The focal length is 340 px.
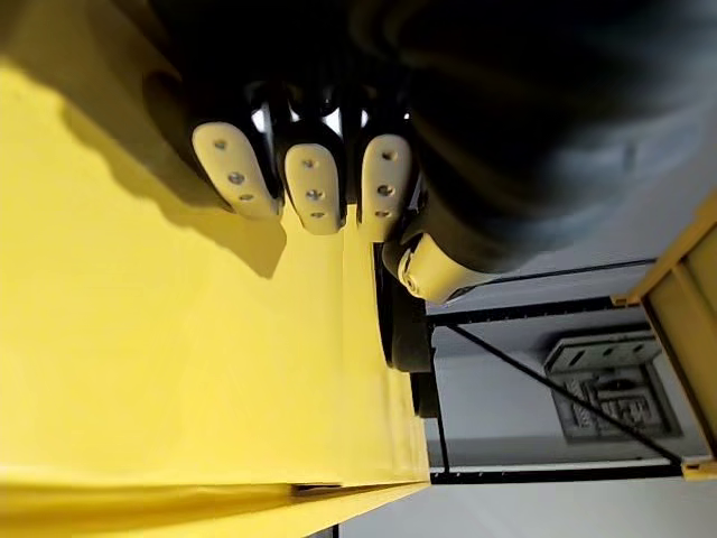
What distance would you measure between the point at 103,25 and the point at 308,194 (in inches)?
2.21

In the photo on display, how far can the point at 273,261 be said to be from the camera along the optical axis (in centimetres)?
12.5

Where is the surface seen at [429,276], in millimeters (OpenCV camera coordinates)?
(18, -1, 98)

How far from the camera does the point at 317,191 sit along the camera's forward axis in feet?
0.299

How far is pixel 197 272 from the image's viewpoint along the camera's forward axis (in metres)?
0.090

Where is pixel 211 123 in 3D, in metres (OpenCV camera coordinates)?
(-0.034, -0.034, 0.073)

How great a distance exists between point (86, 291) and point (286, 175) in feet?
0.162

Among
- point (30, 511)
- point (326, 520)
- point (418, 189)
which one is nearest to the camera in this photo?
point (30, 511)

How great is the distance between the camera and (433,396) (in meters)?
0.634

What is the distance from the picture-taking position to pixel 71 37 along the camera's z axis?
67 mm

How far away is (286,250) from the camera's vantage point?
0.444ft

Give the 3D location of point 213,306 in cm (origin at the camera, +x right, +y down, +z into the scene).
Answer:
(-4.3, 0.8, 9.3)

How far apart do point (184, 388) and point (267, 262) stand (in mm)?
53

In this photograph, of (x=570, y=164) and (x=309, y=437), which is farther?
(x=309, y=437)

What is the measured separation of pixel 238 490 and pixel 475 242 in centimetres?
9.0

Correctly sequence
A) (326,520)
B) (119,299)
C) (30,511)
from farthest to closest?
(326,520) > (119,299) > (30,511)

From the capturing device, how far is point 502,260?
0.074 m

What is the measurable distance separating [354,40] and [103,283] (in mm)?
68

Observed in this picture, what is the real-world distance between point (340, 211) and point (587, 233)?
0.062m

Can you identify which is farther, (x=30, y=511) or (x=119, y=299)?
(x=119, y=299)

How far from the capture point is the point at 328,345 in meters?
0.167

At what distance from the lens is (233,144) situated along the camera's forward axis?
0.079 metres

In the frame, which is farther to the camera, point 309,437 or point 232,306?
point 309,437
